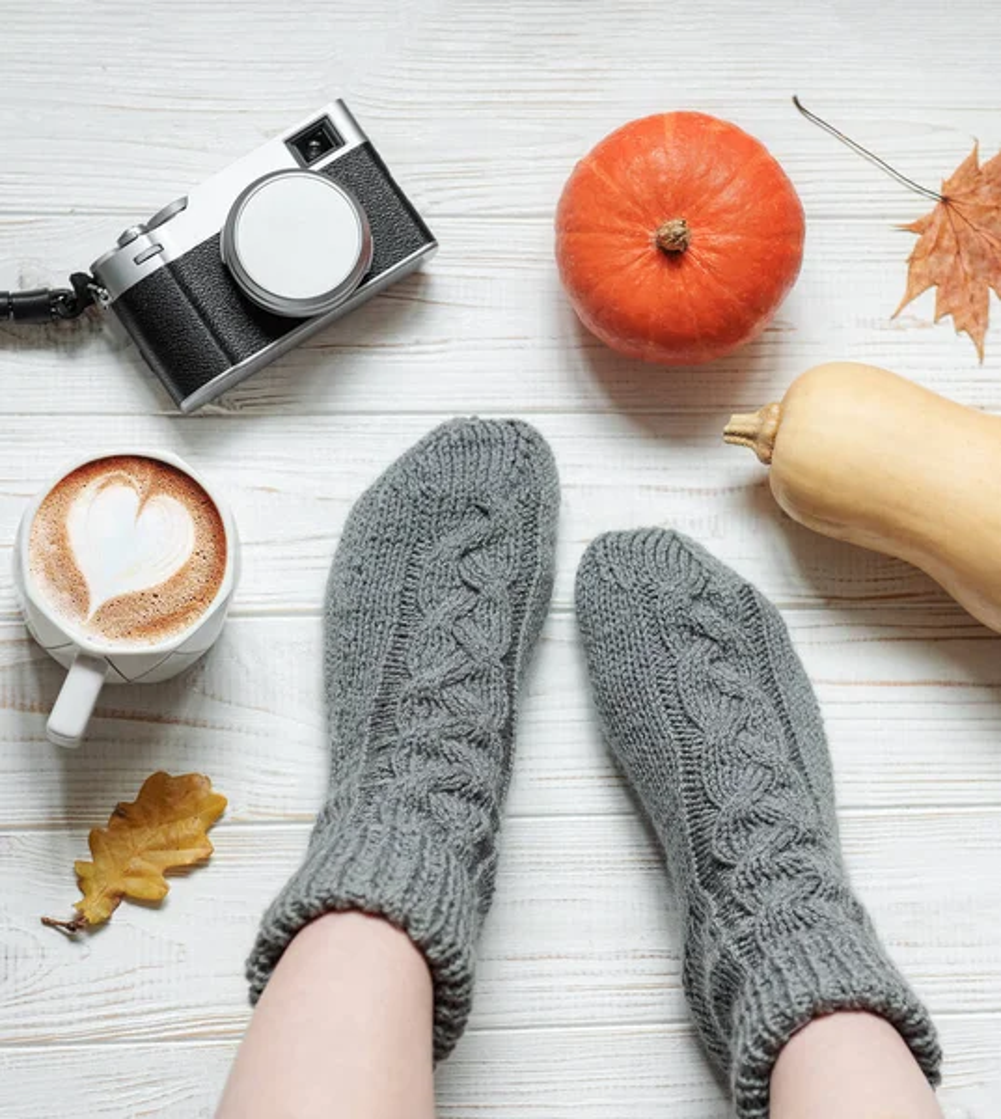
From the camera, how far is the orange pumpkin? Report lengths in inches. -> About 28.6in.
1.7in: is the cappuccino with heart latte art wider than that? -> Yes.
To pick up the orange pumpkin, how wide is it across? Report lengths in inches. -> About 4.1in.
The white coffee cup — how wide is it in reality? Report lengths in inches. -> About 3.2in.
